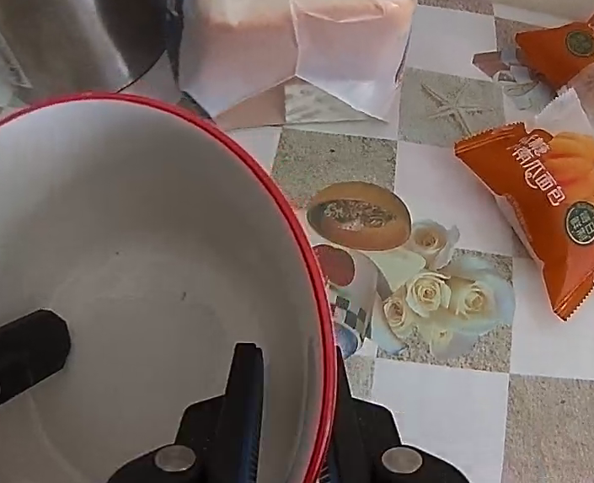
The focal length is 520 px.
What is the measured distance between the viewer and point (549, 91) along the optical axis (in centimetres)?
30.5

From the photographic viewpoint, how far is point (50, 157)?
0.122 metres

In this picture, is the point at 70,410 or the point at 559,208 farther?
the point at 559,208

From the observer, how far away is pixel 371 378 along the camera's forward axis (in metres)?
0.232

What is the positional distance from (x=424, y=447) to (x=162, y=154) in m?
0.175

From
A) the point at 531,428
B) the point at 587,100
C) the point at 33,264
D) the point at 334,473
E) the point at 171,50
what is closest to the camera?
the point at 334,473

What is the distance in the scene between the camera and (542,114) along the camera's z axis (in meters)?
0.255

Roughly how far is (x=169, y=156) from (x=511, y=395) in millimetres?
194

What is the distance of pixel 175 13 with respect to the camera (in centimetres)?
22.4

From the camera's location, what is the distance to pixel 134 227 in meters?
0.143

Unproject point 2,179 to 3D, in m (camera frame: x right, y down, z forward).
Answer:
(-0.078, -0.016, 0.120)

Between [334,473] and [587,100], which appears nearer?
[334,473]

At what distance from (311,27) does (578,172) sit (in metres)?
0.146

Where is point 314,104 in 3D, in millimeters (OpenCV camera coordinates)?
(10, -73, 268)

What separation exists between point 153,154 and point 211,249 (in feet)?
0.106

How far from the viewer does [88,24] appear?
0.859 feet

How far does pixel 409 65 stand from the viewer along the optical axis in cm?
31.4

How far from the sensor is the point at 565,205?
22.5 centimetres

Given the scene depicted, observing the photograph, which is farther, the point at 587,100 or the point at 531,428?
the point at 587,100

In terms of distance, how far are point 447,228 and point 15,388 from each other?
21.5 cm

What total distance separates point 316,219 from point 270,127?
6.5cm

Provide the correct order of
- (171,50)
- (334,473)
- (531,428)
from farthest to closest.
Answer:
(171,50) > (531,428) > (334,473)

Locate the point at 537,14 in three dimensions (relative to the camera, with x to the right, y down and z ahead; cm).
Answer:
(18.5, -17.0, 33.6)
